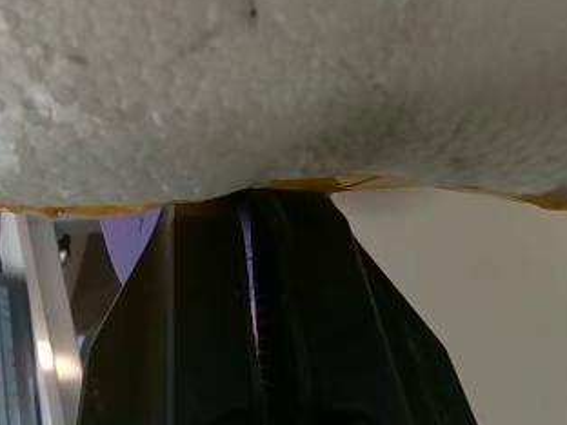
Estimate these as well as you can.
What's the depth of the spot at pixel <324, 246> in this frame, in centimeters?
About 7.4 centimeters
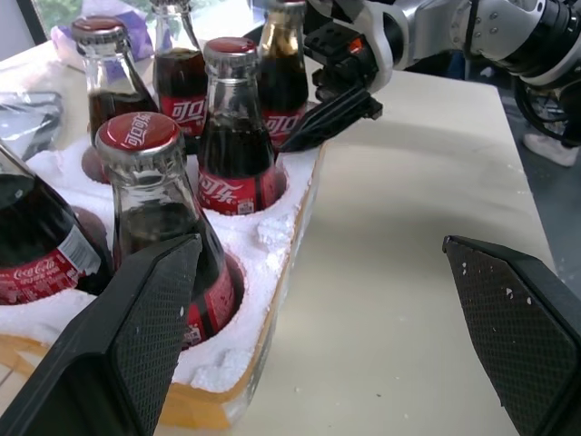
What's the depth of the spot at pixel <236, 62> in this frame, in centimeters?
About 17.8 centimeters
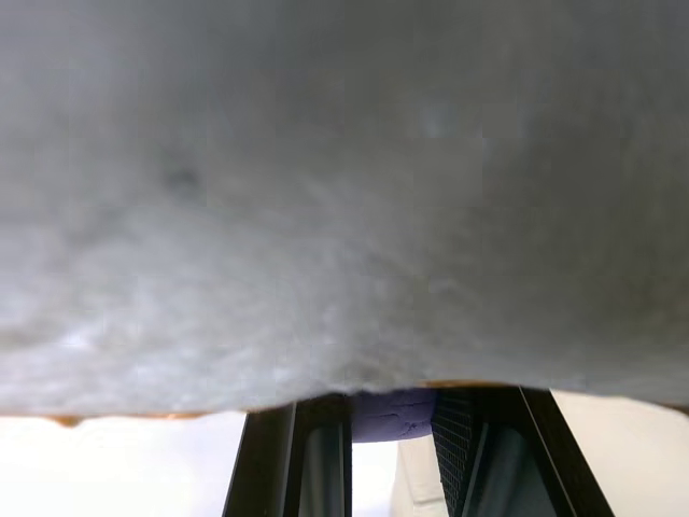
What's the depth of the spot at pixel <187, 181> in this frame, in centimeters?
About 4.6 centimeters
